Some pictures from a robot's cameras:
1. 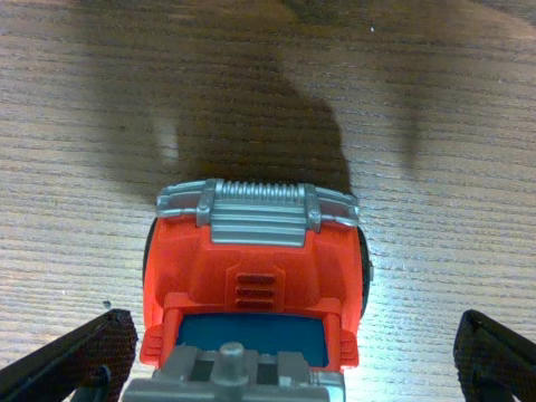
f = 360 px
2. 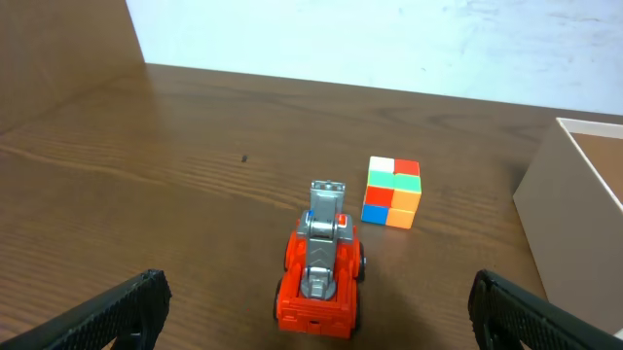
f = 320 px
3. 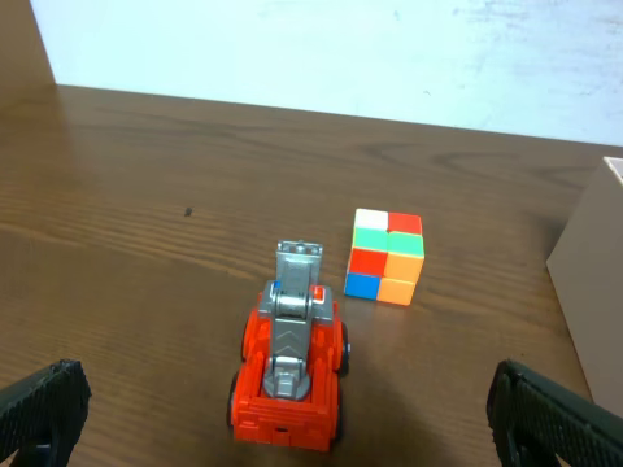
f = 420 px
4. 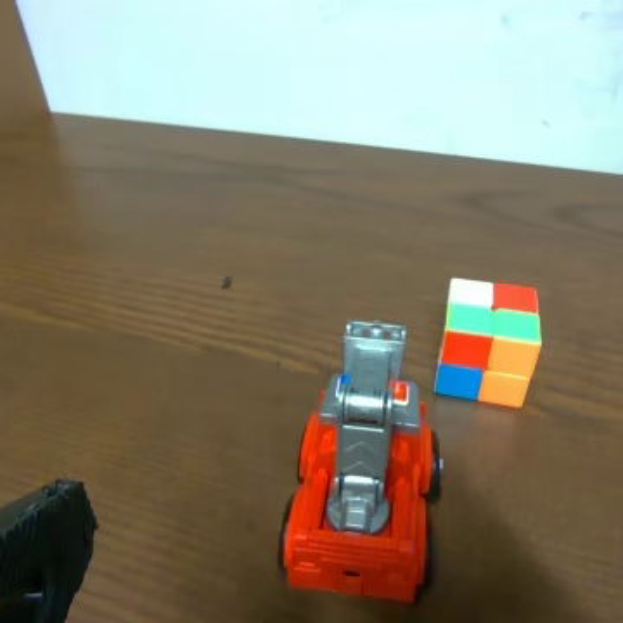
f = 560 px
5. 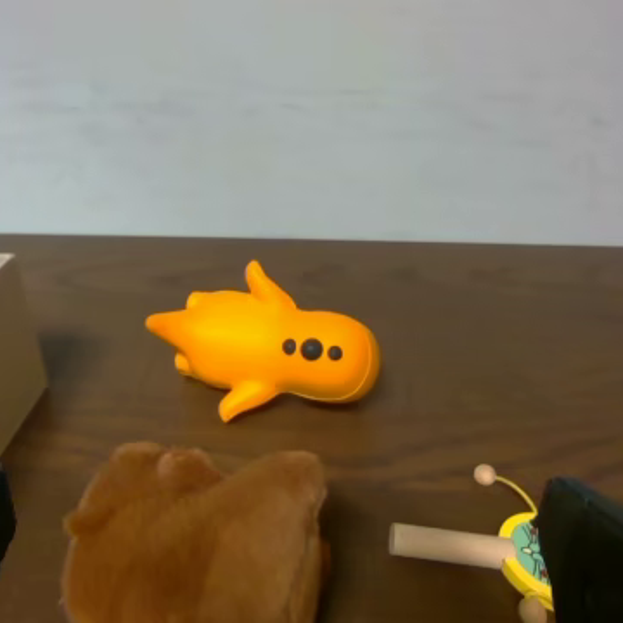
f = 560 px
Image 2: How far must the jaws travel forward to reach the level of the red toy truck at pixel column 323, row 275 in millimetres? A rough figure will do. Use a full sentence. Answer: Along the tool axis, the red toy truck at pixel column 323, row 275 sits beyond the tool tip by 89 mm.
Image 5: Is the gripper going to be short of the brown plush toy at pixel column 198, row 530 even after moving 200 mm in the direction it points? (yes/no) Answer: no
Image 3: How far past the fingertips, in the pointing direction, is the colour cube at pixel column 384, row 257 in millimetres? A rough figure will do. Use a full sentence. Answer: The forward distance from the fingertips along the approach axis to the colour cube at pixel column 384, row 257 is 186 mm.
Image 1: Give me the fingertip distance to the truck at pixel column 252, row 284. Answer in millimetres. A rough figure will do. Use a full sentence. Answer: The gap from the gripper tips to the truck at pixel column 252, row 284 is around 17 mm.
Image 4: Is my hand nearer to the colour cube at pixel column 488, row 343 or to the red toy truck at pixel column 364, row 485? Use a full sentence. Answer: Between the colour cube at pixel column 488, row 343 and the red toy truck at pixel column 364, row 485, the end effector is closest to the red toy truck.
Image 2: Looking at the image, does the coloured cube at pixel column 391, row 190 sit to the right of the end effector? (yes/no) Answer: yes
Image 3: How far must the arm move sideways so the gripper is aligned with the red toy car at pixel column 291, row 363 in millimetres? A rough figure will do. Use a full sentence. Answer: The side offset from the fingertips to the red toy car at pixel column 291, row 363 works out to 6 mm right.
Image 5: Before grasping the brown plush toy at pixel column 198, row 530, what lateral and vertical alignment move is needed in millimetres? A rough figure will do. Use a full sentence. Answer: Getting the TCP in line with the brown plush toy at pixel column 198, row 530 takes 27 mm left and 90 mm down.
